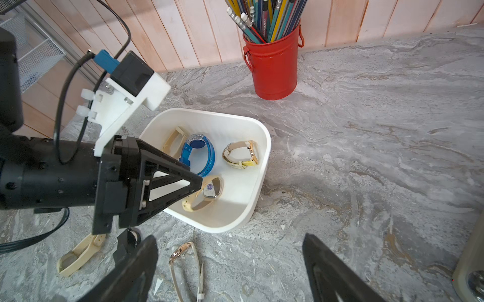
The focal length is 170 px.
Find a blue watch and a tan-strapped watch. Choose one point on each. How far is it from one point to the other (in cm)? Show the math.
Blue watch: pixel (197, 141), depth ~ 32.4 cm
Tan-strapped watch: pixel (246, 144), depth ~ 30.5 cm
Gap across the image ~ 9.2 cm
Depth gap = 32.4 - 30.5 = 1.9 cm
Straight-line distance = sqrt(gap across the image**2 + depth gap**2) = sqrt(9.2**2 + 1.9**2) = 9.4 cm
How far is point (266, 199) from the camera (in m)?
0.264
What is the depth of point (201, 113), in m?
0.312
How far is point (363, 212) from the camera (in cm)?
22.1
